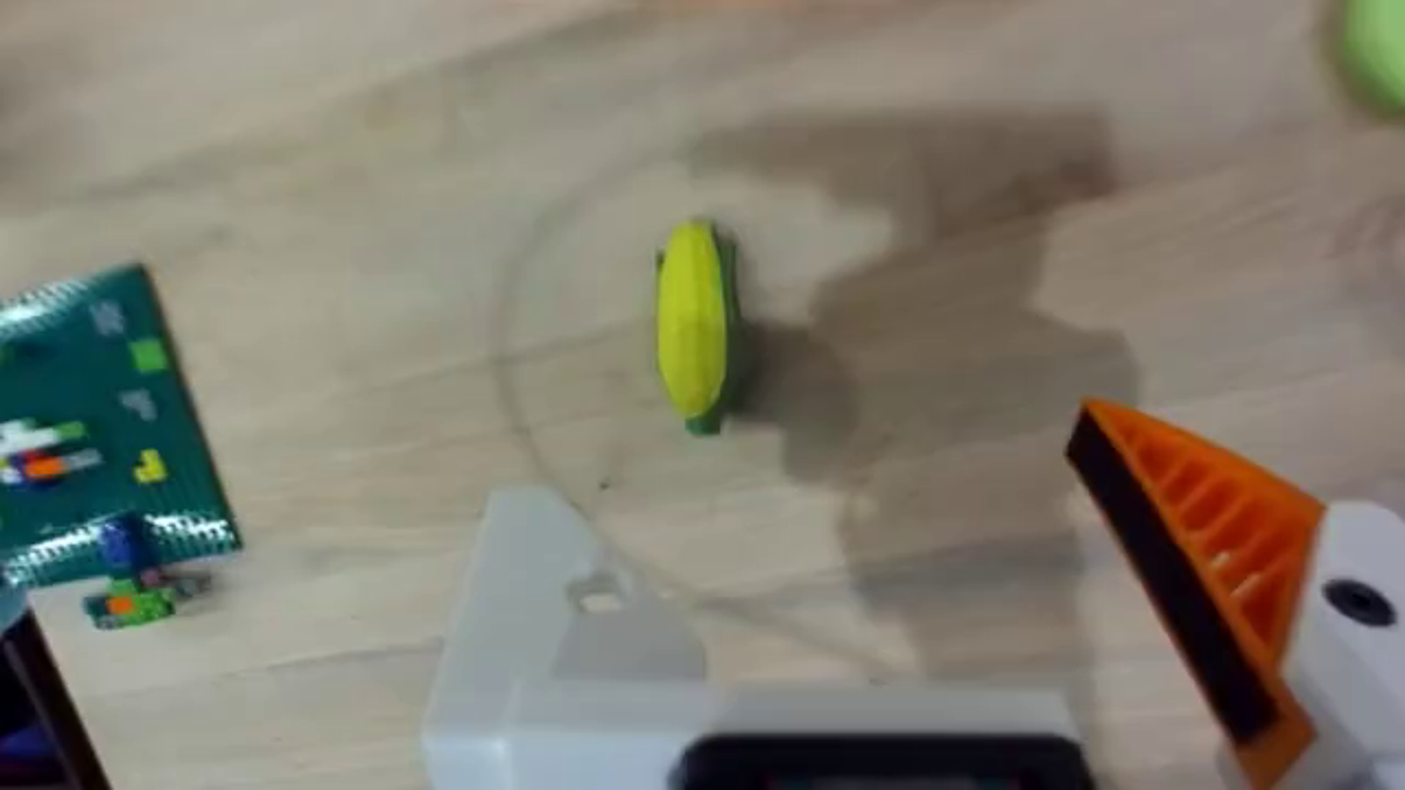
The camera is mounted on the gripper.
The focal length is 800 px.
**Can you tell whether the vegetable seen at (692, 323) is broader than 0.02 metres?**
yes

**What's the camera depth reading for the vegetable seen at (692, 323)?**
0.334 metres

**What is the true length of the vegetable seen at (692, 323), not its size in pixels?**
0.091 metres

